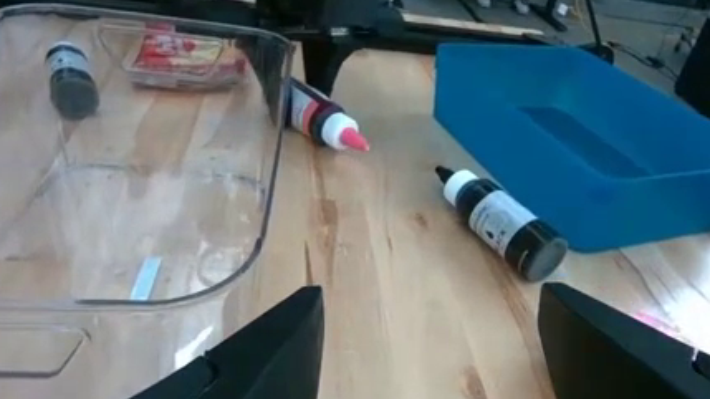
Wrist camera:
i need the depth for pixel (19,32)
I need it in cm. 58.4 centimeters.
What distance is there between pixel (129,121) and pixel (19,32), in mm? 235 millimeters.
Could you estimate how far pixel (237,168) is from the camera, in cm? 41.6 centimeters.
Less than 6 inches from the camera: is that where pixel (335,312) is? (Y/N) N.
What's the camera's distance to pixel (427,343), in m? 0.289 meters.
